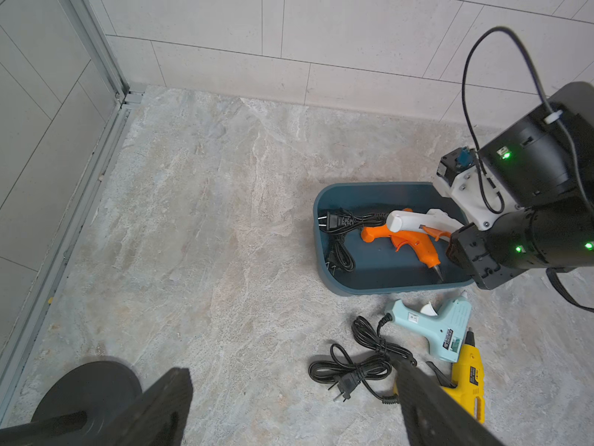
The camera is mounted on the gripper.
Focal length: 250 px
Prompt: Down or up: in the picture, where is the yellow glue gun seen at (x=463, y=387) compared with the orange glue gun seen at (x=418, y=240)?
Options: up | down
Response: down

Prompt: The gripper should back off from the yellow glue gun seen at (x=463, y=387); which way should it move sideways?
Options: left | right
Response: left

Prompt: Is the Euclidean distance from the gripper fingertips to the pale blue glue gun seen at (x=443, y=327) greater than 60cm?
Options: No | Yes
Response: No

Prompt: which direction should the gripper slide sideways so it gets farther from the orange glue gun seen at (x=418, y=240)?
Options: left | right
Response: left

